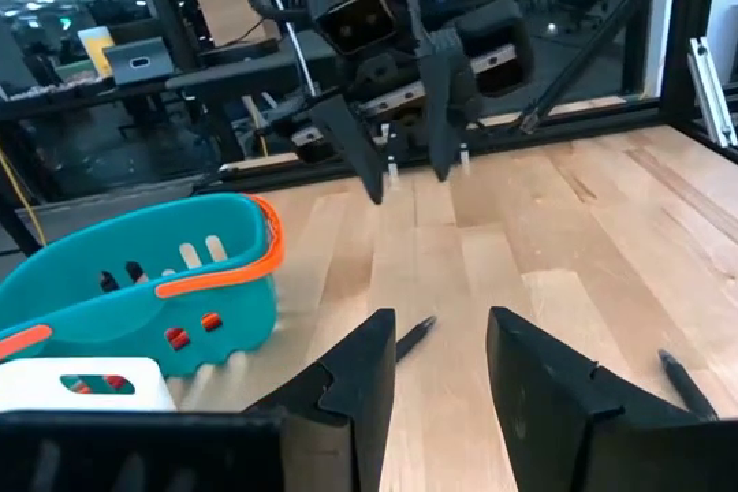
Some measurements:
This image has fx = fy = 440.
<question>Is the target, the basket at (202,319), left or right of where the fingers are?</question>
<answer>Going by the photo, left.</answer>
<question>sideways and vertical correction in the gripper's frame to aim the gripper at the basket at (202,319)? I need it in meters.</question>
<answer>Move 0.162 meters left and 0.107 meters down.</answer>
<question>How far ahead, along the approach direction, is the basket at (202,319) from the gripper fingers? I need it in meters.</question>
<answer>About 0.199 meters, forward only.</answer>
